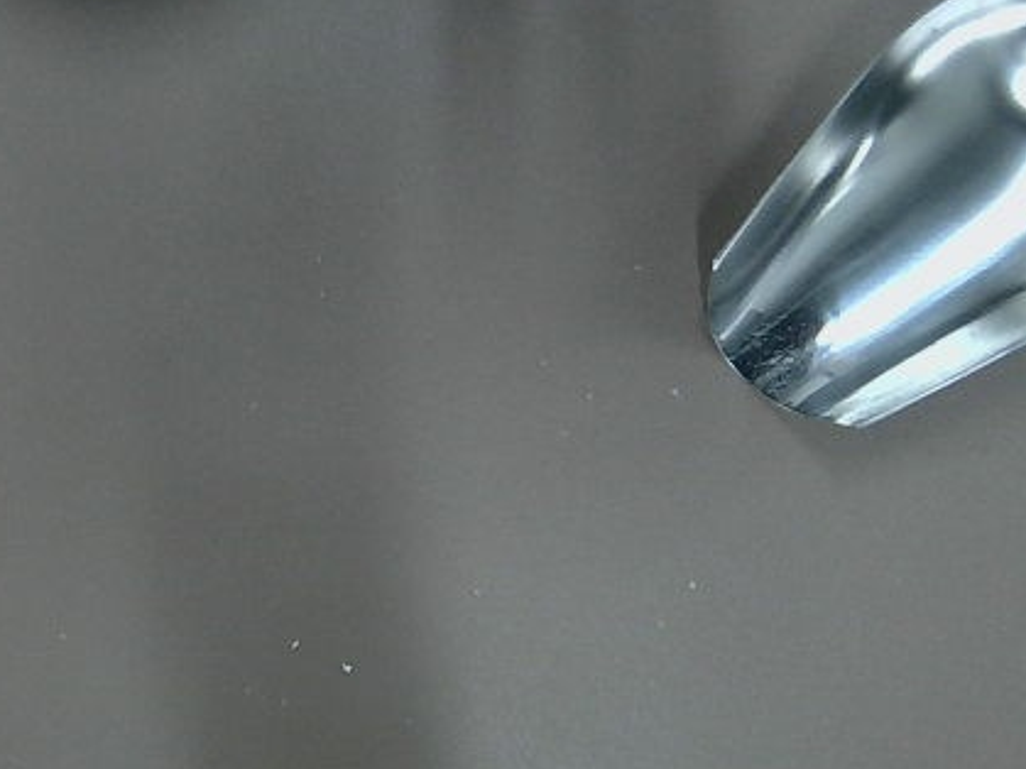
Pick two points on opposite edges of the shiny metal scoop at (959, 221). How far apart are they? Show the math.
Actual span ≈ 9.4 cm
Endpoints: (875, 64), (1024, 342)
Span in the image = √((1024 − 875)² + (342 − 64)²) = 315 px
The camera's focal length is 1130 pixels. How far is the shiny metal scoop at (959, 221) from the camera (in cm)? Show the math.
Distance = focal length × actual span ÷ span in the image = 1130 × 9.4 ÷ 315 = 33.7 cm
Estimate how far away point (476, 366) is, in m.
0.375
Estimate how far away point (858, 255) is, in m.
0.340
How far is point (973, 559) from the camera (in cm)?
35.9
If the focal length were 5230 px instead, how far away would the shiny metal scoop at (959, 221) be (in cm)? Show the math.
Distance = focal length × actual span ÷ span in the image = 5230 × 9.4 ÷ 315 = 156.1 cm
